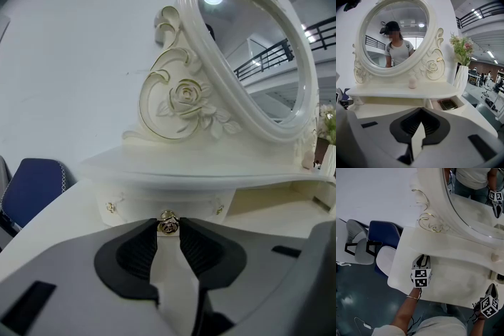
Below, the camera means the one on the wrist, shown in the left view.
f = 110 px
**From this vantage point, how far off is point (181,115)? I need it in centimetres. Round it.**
18

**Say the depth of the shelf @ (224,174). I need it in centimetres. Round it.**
10

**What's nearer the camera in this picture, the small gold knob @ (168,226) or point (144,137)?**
small gold knob @ (168,226)

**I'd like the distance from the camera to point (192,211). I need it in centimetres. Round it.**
11

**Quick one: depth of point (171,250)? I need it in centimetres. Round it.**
11

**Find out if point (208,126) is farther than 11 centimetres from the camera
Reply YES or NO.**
YES

